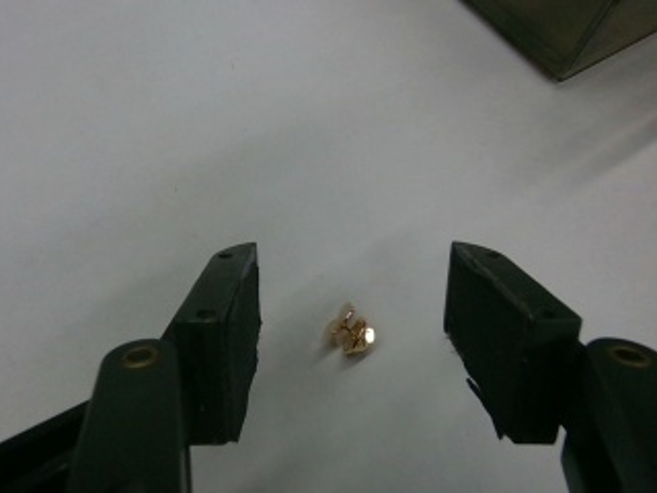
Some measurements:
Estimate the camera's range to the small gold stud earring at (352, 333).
12.8 centimetres

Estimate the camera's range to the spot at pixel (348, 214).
14.8 centimetres

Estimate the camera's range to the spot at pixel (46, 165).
15.2 centimetres

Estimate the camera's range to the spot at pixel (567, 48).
16.1 centimetres

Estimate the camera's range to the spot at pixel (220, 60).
17.6 centimetres

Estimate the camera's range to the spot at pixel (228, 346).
7.3 centimetres

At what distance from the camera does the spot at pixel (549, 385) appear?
7.0 centimetres

